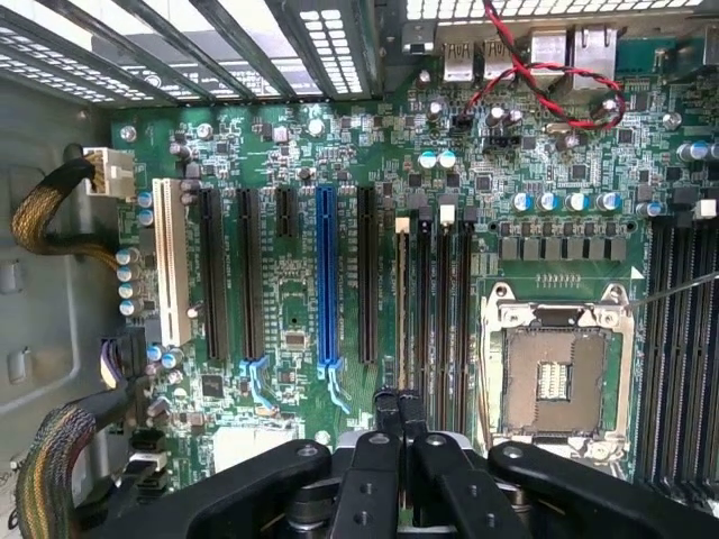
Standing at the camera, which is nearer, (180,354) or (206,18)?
(206,18)

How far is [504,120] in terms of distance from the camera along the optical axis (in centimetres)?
21.1

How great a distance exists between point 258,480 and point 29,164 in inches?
7.22

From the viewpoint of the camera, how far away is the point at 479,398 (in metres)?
0.231

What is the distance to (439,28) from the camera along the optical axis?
18.2 cm

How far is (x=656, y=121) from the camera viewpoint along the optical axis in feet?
0.686

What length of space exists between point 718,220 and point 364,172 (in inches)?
6.51

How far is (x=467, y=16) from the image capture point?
17.4 centimetres

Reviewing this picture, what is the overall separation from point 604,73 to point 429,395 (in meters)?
0.168

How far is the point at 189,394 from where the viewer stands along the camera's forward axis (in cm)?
24.7

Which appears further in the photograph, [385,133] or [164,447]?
[164,447]

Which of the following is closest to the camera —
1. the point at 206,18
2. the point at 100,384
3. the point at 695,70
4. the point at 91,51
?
the point at 206,18

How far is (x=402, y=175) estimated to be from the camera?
0.222 meters

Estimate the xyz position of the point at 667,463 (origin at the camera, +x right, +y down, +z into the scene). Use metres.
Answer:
(0.159, 0.097, 0.225)

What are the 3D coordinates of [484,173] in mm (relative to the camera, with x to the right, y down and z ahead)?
(62, -50, 218)

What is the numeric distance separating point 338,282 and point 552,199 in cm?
11.2

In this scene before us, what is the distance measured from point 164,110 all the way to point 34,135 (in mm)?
60

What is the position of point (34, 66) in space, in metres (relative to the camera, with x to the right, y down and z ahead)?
(-0.124, -0.080, 0.167)

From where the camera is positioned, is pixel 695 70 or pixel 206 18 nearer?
pixel 206 18

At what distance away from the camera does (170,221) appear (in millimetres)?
221

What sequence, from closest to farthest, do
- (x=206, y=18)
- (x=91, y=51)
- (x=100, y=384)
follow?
(x=206, y=18)
(x=91, y=51)
(x=100, y=384)

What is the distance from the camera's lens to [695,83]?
206 millimetres

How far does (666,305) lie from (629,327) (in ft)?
0.068
